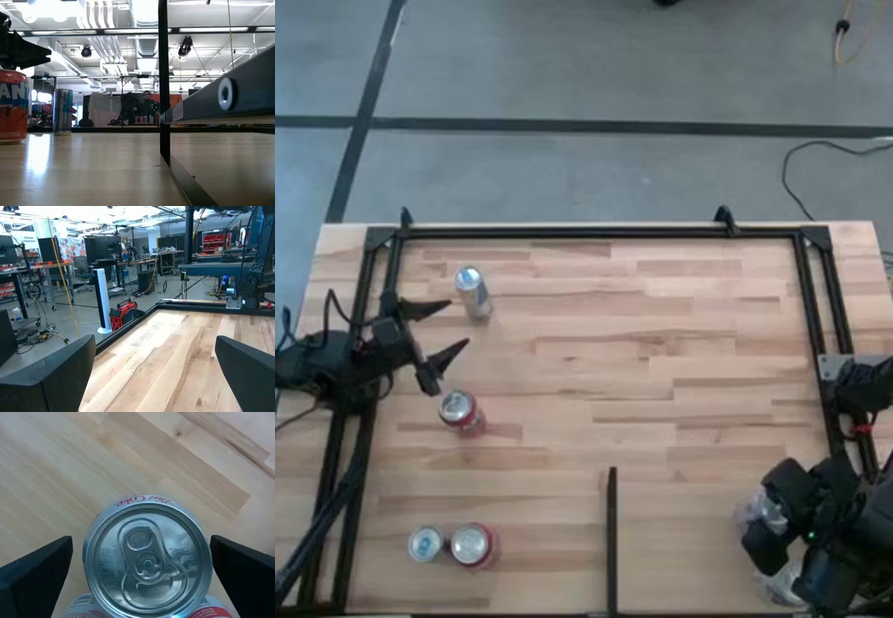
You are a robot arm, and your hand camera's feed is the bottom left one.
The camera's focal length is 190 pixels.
Operator: How far does the Diet Coke can at (146, 562) lie from the point of view of this shot? Tell me briefly.
Robot: Its depth is about 3.7 inches.
Operator: the depth at pixel (60, 430)? Tell me briefly.
Robot: About 8.2 inches.
Operator: checking depth order, pixel (14, 603) or pixel (56, 450) nearer the camera? Tell me briefly.
Robot: Pixel (14, 603) is closer.
Operator: Does pixel (108, 555) lie beyond 2 inches of the camera? Answer yes or no.
Robot: yes
Operator: What's the range from the camera to pixel (140, 444)? Tell me briefly.
Robot: I'd estimate 10.0 inches.
